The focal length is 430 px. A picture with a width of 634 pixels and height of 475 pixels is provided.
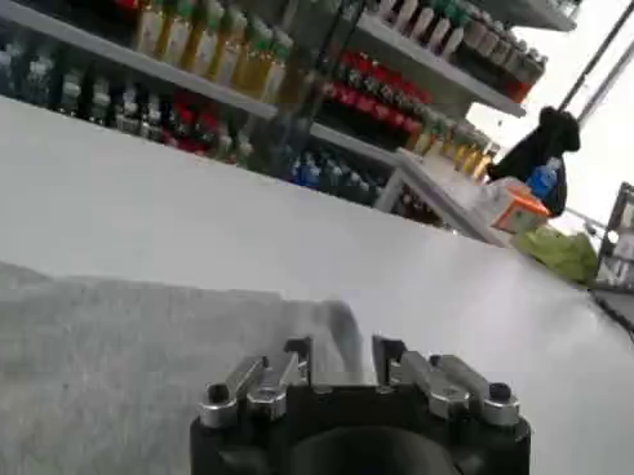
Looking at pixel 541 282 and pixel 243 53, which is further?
pixel 243 53

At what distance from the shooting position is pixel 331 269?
47.4 cm

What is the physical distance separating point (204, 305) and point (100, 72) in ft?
4.092

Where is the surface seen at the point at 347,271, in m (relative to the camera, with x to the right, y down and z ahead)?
(0.035, 0.039, 0.486)

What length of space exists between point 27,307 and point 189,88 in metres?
1.095

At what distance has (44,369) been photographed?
228mm

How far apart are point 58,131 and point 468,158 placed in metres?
1.551

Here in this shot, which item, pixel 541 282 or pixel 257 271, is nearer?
pixel 257 271

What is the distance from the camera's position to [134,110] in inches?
47.76

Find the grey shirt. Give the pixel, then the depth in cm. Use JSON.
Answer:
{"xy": [62, 350], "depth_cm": 24.3}

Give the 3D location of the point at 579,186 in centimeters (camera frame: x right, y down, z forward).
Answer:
(191.2, -37.1, 307.8)

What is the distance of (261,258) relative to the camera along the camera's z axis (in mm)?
426

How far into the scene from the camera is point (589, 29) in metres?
2.327

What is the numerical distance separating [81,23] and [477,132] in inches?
55.48

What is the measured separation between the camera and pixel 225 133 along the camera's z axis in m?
1.381

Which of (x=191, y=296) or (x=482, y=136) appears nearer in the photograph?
(x=191, y=296)

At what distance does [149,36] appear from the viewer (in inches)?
44.59

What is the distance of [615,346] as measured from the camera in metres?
0.710
